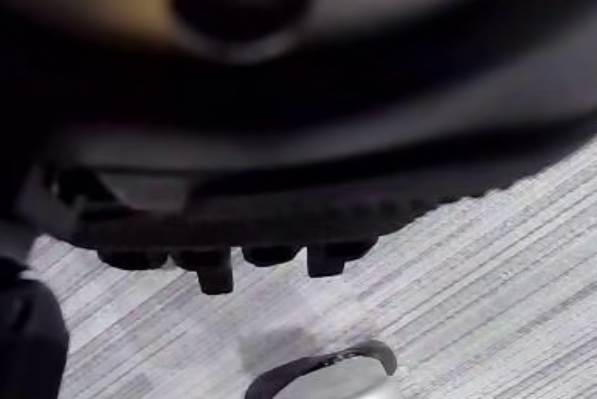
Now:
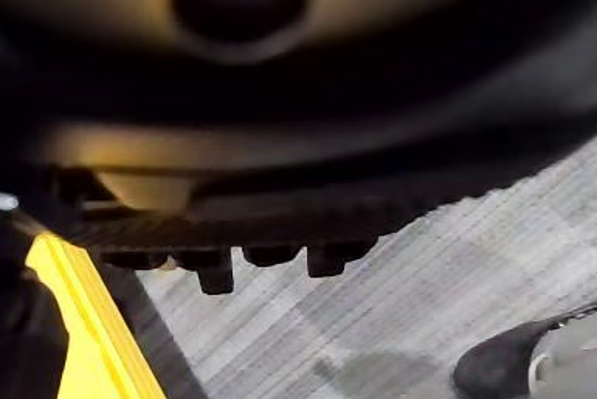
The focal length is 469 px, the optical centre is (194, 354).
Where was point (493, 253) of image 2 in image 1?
[285, 296]
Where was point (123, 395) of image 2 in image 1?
out of view
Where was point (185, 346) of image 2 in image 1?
hidden
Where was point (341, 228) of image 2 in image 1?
on the gripper
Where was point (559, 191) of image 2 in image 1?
hidden
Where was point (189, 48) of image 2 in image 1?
on the gripper
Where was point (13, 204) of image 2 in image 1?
on the gripper
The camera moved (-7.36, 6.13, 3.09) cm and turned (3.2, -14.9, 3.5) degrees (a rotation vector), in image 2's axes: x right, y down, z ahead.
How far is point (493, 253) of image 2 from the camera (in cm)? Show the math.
In image 1: (285, 296)
Lens distortion: small
Corrected for the turn = (285, 296) rotated by (-3.2, 14.9, -3.5) degrees = (417, 309)
Disparity in x = 417 − 493 = -76 px
Pixels from centre = 417 − 194 = 223 px
Depth = (focal length × move right − pixels from centre × move ahead) / disparity = (469 × (-7.36) − 223 × 3.09) / (-76) = (-3451.84 − 689.07) / (-76) = -4140.91 / (-76) = 54.5 cm
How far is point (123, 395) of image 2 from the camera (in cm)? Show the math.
In image 1: out of view, so can't triangulate
Depth by eye ≈ 55.1 cm
